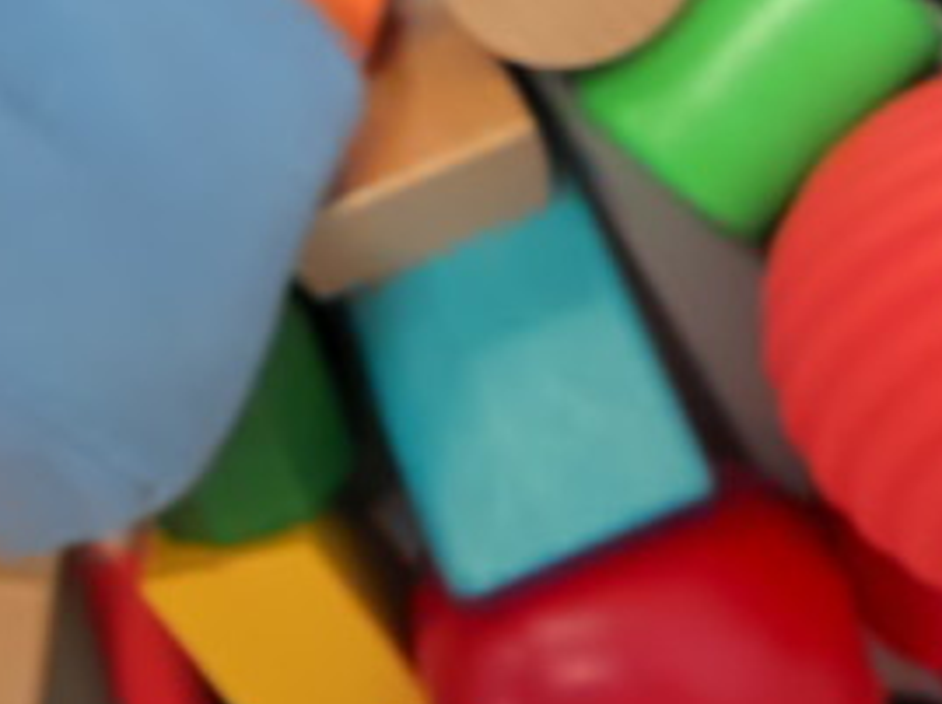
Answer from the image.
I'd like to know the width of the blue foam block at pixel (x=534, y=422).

4.4 cm

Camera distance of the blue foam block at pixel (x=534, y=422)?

28.1 cm

